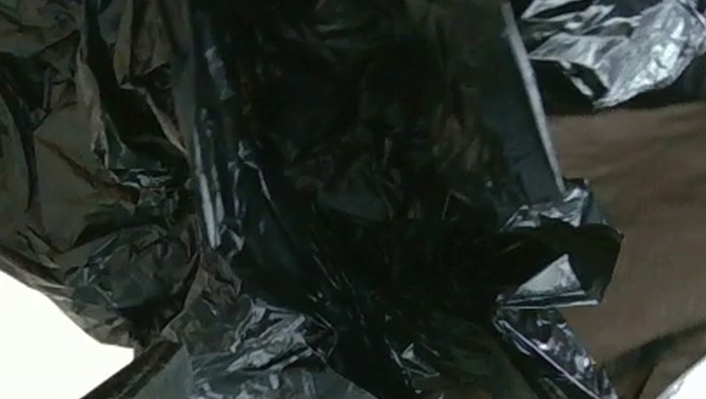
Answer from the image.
The spot at pixel column 340, row 150 appears at a camera distance of 12.9 centimetres.
The distance from the camera to the spot at pixel column 65, row 349 is 35.4 centimetres.
The vector from the spot at pixel column 365, row 173 to the spot at pixel column 65, row 349 has a length of 27.5 centimetres.
By my estimate, the spot at pixel column 520, row 297 is 13.4 centimetres from the camera.
The scene depth at the spot at pixel column 365, row 173 is 13.0 centimetres.
Straight-line distance, the spot at pixel column 386, row 246 to the spot at pixel column 520, row 297: 2.6 centimetres.
The depth of the spot at pixel column 54, row 321 is 34.8 centimetres.
The spot at pixel column 54, row 321 and the spot at pixel column 414, row 330 are 25.8 centimetres apart.
